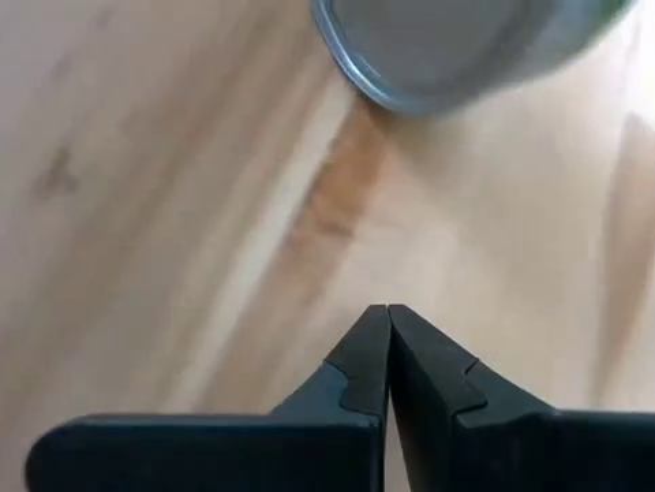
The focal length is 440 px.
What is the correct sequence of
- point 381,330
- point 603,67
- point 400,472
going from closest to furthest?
point 381,330
point 400,472
point 603,67

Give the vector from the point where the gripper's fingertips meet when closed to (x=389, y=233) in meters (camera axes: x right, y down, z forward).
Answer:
(0.001, -0.024, 0.013)

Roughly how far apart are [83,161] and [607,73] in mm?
180

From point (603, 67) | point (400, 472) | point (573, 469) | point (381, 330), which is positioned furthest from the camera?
point (603, 67)

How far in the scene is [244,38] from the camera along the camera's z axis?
0.399ft

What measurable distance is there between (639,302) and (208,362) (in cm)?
14.0

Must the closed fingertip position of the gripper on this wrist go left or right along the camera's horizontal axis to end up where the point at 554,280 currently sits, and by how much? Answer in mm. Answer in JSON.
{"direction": "right", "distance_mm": 56}

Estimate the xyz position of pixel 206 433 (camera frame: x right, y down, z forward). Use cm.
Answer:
(-0.9, 1.5, 3.5)

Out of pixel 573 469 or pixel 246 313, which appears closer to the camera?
pixel 573 469

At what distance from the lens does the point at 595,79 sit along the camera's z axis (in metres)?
0.161

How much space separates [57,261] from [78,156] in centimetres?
2.4

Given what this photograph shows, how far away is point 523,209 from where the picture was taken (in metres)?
0.137

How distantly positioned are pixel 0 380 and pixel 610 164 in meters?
0.187

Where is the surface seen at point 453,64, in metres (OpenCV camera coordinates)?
(0.032, -0.045, 0.109)

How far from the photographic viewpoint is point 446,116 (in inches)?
5.36

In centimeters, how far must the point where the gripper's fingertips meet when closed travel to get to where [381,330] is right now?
2.2

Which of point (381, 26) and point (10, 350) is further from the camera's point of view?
point (381, 26)

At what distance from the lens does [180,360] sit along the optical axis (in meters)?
0.100

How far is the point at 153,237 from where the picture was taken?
0.104 m

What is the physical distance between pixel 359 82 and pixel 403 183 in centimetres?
3.1

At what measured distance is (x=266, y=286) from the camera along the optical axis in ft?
0.357

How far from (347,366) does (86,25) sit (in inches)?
4.06

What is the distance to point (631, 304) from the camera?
14.2 centimetres

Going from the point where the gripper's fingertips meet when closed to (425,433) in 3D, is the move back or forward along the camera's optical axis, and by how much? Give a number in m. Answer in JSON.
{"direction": "back", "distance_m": 0.037}

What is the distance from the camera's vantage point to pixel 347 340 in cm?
8.2

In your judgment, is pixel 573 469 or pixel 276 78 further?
pixel 276 78

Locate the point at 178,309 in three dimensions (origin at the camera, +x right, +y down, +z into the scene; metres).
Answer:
(-0.034, 0.014, 0.102)
